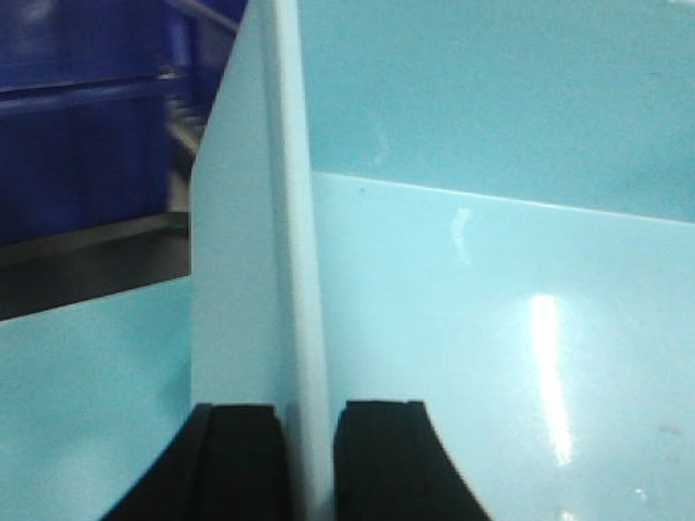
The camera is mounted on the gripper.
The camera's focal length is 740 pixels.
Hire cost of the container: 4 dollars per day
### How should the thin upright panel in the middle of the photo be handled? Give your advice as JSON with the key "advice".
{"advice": "Hold it gently by its edge and avoid bending or forcing it."}

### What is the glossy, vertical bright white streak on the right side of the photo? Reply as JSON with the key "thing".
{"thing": "a reflection of light"}

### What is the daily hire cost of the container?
4 dollars per day

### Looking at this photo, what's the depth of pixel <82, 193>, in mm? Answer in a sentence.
From where the picture was taken, pixel <82, 193> is about 742 millimetres away.

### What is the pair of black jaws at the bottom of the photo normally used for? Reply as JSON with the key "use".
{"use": "gripping and holding objects"}

